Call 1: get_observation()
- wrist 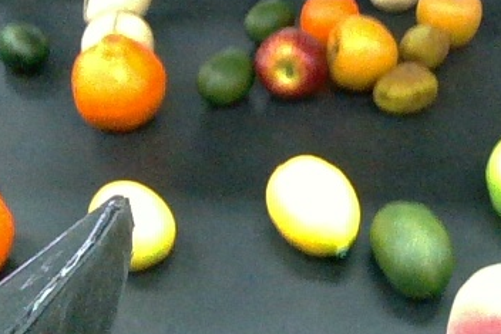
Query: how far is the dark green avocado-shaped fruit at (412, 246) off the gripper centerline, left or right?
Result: right 6.5 cm
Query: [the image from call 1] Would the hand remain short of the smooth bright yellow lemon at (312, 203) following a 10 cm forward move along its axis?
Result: yes
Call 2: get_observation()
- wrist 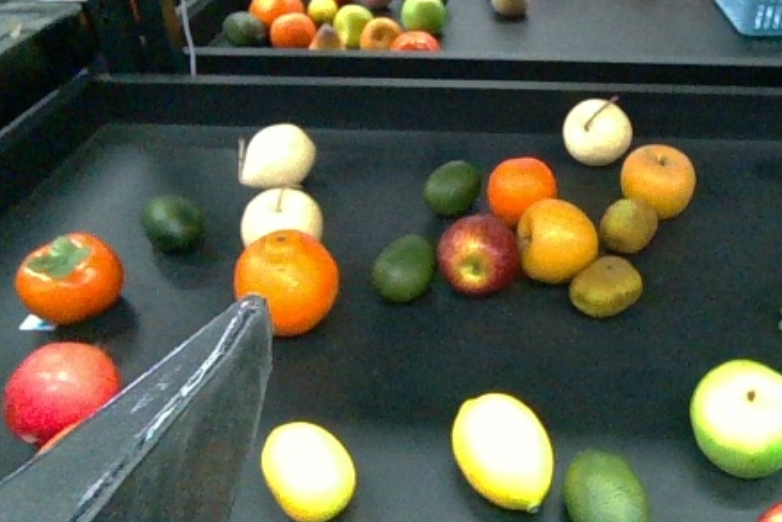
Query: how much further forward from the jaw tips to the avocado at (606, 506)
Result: 22.3 cm
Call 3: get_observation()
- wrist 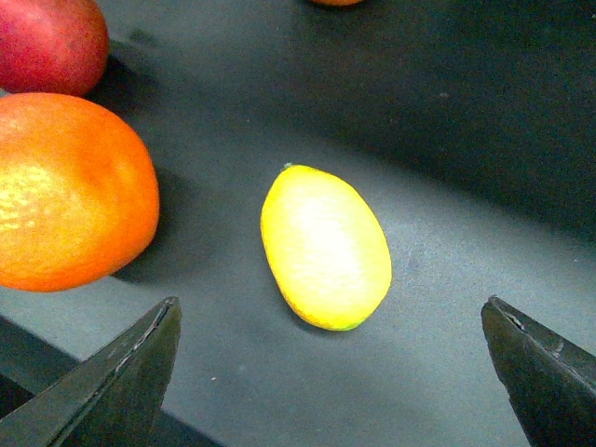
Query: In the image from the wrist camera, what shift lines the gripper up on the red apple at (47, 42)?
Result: left 14.7 cm, up 5.7 cm
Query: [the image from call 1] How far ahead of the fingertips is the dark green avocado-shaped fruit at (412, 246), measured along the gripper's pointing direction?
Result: 22.7 cm
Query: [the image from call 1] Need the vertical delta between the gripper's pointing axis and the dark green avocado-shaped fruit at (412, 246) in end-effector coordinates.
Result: down 23.8 cm
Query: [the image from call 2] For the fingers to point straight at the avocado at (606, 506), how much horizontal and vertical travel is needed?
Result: right 6.7 cm, down 37.3 cm
